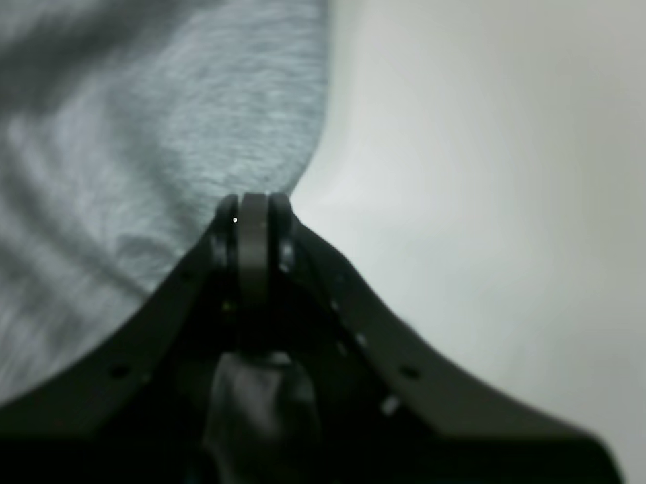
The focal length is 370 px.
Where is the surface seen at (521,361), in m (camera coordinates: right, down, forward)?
(0.064, 0.039, 0.128)

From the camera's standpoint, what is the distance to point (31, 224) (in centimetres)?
10.7

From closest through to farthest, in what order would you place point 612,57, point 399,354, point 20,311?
point 399,354, point 20,311, point 612,57

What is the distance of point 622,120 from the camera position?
14.1 centimetres

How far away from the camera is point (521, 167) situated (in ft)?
0.439

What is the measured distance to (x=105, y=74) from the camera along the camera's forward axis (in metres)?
0.117

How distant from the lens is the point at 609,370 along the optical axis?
133 mm

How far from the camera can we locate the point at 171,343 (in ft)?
0.206

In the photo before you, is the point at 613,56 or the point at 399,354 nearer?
the point at 399,354

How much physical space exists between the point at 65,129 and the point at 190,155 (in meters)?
0.042

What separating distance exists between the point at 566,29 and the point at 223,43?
0.402ft

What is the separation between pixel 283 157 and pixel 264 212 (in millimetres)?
31

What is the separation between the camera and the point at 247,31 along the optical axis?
0.409ft

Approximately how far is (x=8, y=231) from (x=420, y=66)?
0.147m

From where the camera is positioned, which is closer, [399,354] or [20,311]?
[399,354]

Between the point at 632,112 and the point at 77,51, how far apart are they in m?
0.194

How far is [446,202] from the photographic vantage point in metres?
0.129

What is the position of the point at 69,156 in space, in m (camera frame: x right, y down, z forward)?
(-0.083, -0.028, 0.111)

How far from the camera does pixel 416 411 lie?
51 millimetres

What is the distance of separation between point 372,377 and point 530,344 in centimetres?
9.3

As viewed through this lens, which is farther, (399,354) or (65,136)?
(65,136)

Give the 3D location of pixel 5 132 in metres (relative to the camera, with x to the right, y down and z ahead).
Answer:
(-0.105, -0.036, 0.110)

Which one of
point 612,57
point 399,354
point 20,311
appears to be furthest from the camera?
point 612,57
